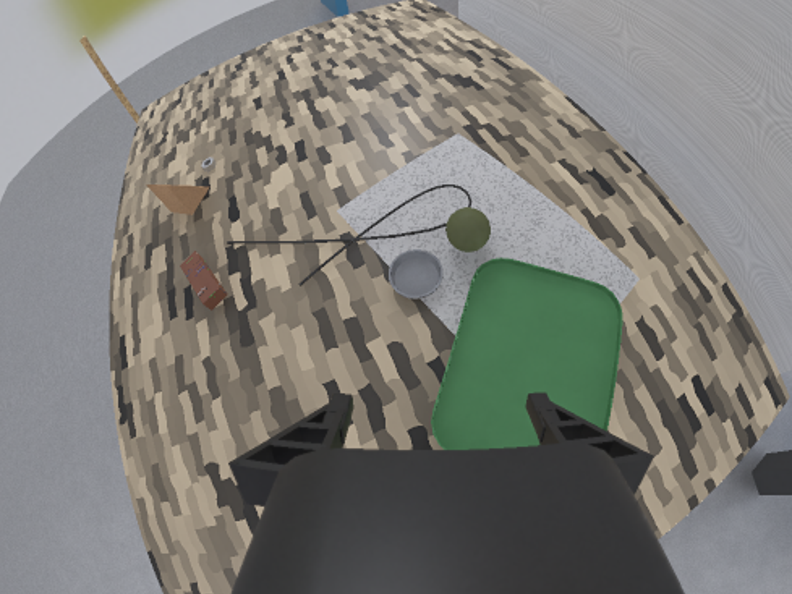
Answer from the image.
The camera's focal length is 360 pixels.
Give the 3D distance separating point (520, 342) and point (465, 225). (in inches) 5.9
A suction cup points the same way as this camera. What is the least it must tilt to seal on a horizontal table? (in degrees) 25
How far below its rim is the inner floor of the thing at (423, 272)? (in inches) 0.4
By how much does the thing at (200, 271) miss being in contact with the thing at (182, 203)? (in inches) 4.4
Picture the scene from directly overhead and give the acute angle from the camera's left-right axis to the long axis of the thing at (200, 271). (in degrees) 45
